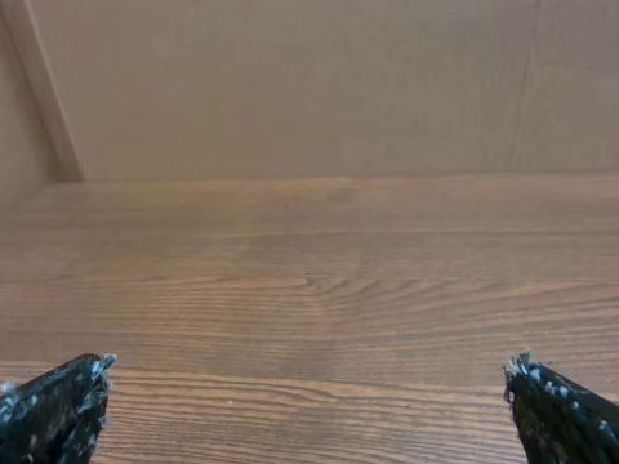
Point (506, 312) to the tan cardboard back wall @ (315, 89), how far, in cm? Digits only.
37.9
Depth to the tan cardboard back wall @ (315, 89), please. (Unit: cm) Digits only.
57.0
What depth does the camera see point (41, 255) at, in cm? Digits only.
49.8
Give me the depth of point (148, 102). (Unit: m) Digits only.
0.618
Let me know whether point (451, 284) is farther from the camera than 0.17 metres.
yes
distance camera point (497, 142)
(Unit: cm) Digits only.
56.5
